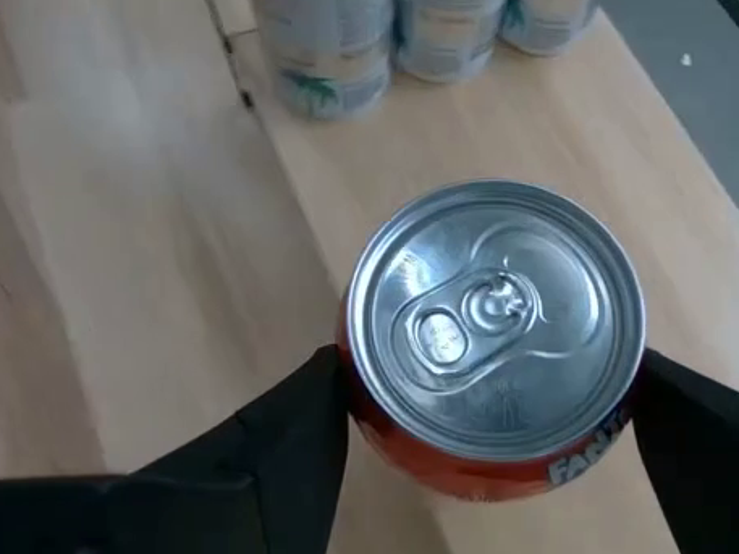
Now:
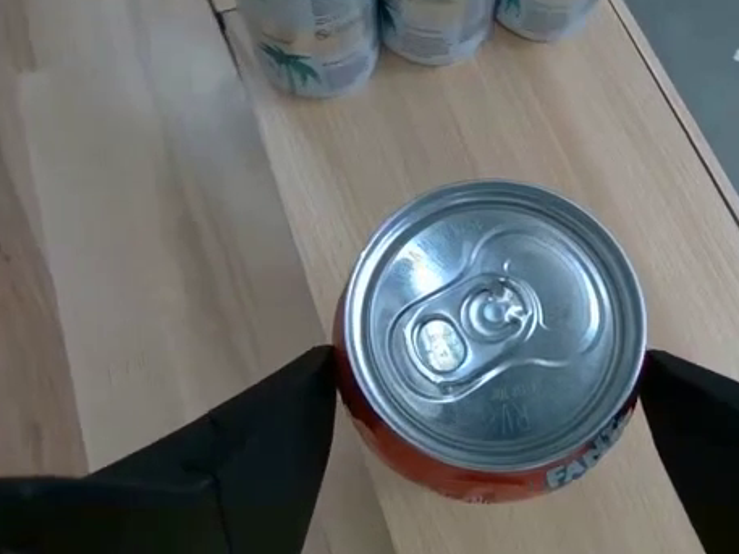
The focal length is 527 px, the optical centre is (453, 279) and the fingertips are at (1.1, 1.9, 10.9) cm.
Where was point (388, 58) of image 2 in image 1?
[400, 78]
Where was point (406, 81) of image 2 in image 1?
[418, 98]
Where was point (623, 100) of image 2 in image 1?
[622, 109]
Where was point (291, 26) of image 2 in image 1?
[315, 50]
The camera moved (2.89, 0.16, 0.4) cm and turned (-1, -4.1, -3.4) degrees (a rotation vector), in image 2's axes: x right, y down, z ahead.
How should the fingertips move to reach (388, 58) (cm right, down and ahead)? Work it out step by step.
Match in image 1: (400, 78)
Lens distortion: small
Corrected for the turn = (400, 78) rotated by (1, 4.1, 3.4) degrees = (450, 67)
Parallax in x = 450 − 388 = 62 px
Pixels from centre = 450 − 453 = -3 px
Depth = (focal length × move right − pixels from centre × move ahead) / parallax = (527 × 2.89 − (-3) × 0.4) / 62 = (1523.03 − (-1.2)) / 62 = 1524.23 / 62 = 24.6 cm
Right of the camera = (x − centre x) × depth / focal length = (388 − 453) × 24.6 / 527 = -3.0 cm
Down from the camera = (y − centre y) × depth / focal length = (58 − 279) × 24.6 / 527 = -10.3 cm
Offset = (right, down, depth) − fingertips = (-3.0, -10.3, 24.6) − (1.1, 1.9, 10.9) = (-4.1, -12.2, 13.7) cm
Between the fingers? no
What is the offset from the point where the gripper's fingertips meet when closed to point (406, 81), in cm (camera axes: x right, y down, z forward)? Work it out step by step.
Match in image 1: (418, 98)
Lens distortion: small
Corrected for the turn = (418, 98) rotated by (1, 4.1, 3.4) degrees = (467, 87)
Parallax in x = 467 − 406 = 61 px
Pixels from centre = 467 − 453 = 14 px
Depth = (focal length × move right − pixels from centre × move ahead) / parallax = (527 × 2.89 − 14 × 0.4) / 61 = (1523.03 − 5.6) / 61 = 1517.43 / 61 = 24.9 cm
Right of the camera = (x − centre x) × depth / focal length = (406 − 453) × 24.9 / 527 = -2.2 cm
Down from the camera = (y − centre y) × depth / focal length = (81 − 279) × 24.9 / 527 = -9.4 cm
Offset = (right, down, depth) − fingertips = (-2.2, -9.4, 24.9) − (1.1, 1.9, 10.9) = (-3.3, -11.3, 14.0) cm
Between the fingers? no
